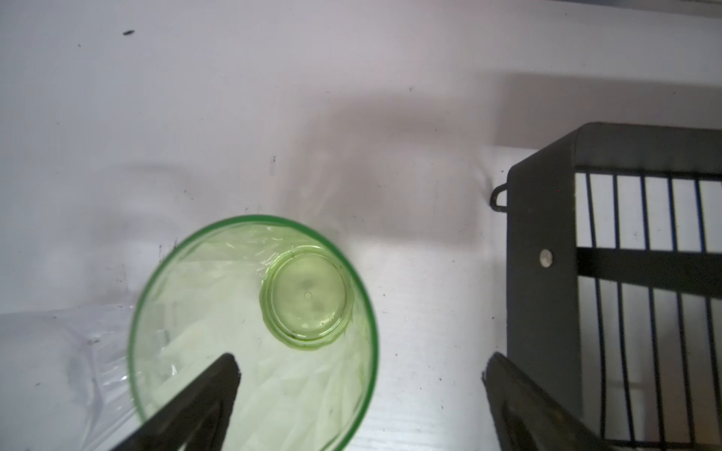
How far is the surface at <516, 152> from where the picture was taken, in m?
0.186
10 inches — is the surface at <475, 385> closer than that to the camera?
Yes
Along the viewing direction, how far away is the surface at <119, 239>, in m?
0.178
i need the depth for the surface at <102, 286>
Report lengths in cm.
17.4
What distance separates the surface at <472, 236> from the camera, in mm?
179
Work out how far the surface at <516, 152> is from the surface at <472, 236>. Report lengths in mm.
68
